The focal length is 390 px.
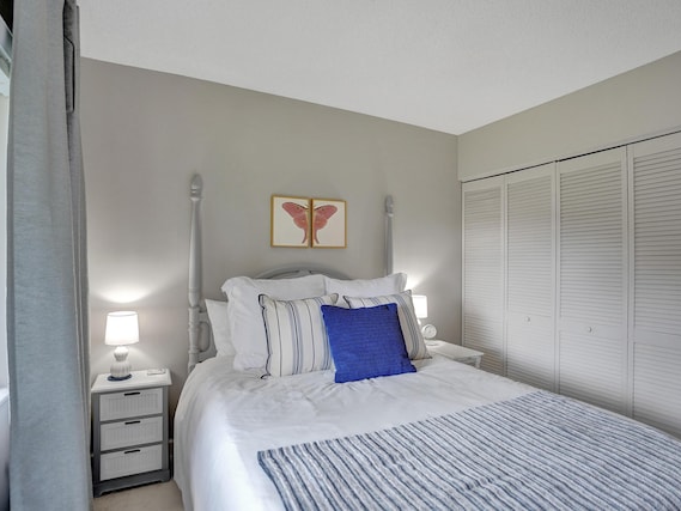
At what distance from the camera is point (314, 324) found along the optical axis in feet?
6.99

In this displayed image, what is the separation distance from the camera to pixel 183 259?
2.56m

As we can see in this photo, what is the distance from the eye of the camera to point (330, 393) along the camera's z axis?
5.97 feet

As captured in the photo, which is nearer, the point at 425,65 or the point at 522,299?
the point at 425,65

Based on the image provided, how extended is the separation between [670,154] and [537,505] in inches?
95.3

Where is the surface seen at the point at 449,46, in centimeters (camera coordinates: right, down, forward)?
(62, -119, 221)

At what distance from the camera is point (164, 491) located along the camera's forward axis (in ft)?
6.95

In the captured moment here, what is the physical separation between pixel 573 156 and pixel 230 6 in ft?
8.29

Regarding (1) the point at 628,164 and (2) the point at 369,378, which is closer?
(2) the point at 369,378

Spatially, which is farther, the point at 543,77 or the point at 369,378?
the point at 543,77

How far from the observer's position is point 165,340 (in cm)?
250

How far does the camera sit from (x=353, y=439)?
1.34 metres

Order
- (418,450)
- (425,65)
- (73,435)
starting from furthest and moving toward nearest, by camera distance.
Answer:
(425,65) > (418,450) > (73,435)

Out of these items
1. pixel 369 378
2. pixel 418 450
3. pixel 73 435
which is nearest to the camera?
pixel 73 435

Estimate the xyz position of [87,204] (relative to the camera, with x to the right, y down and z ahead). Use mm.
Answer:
(-1538, -313, 2313)

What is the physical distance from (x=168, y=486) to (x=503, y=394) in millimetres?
1888

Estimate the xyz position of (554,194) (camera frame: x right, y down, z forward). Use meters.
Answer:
(1.65, -0.47, 3.03)

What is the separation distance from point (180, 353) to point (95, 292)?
0.64m

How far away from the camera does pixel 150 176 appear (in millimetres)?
2477

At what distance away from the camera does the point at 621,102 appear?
2.58m

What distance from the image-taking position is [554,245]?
118 inches

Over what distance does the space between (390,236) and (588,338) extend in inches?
63.2

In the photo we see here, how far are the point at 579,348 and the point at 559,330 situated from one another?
0.18 m
